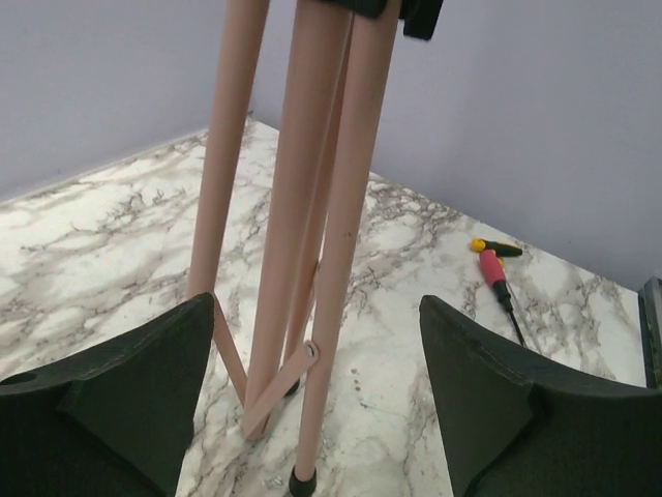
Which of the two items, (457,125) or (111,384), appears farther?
(457,125)

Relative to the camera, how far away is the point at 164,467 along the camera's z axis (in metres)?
0.11

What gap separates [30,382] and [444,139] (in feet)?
2.13

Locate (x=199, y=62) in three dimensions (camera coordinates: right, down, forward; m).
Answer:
(-0.217, -0.306, 0.645)

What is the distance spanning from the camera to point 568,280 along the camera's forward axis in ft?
1.85

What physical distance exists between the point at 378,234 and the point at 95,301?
0.34 meters

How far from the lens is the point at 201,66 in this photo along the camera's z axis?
0.65 meters

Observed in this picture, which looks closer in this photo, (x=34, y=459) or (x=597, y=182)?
(x=34, y=459)

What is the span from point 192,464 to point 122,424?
0.24 meters

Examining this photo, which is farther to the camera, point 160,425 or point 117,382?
point 160,425

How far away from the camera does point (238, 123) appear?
165mm

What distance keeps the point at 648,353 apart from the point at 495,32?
44.8cm

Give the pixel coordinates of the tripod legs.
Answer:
[311, 207]

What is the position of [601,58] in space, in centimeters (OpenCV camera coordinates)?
(33.1, -24.2, 49.7)

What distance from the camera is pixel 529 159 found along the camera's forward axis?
1.948 feet

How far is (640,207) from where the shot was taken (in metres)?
0.55

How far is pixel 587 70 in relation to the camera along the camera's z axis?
51.0cm

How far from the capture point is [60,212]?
1.534 feet
